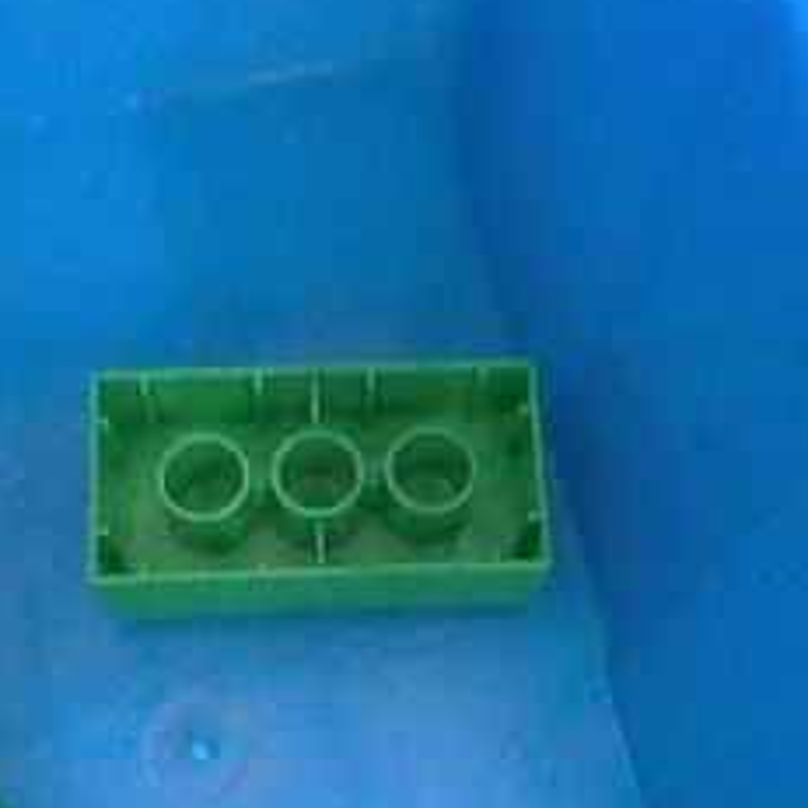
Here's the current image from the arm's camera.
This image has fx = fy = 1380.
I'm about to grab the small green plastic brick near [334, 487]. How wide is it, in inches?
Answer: About 1.4 inches across.
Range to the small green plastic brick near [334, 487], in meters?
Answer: 0.203 meters.
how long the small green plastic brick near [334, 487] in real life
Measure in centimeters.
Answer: Roughly 6.4 centimeters.
